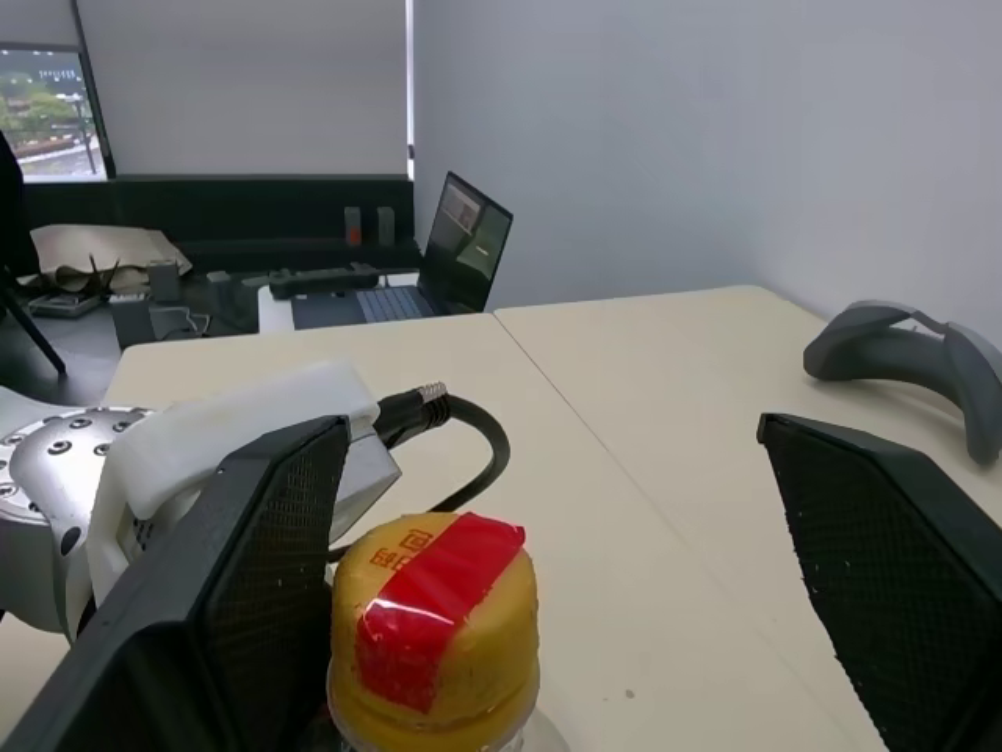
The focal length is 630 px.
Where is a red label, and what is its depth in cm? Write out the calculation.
Location: (409, 625)
Opposite edges: (372, 692), (473, 514)
Apparent size = sqrt((473 - 372)**2 + (692 - 514)**2) = 205 px
Real size ~ 2.9 cm
Distance from the camera = focal length * real size / apparent size = 630 * 2.9 / 205 = 8.9 cm
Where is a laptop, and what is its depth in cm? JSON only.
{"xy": [472, 226], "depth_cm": 91.1}
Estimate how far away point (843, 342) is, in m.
0.561
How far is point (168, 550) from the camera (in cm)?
6.4
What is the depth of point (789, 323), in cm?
71.8
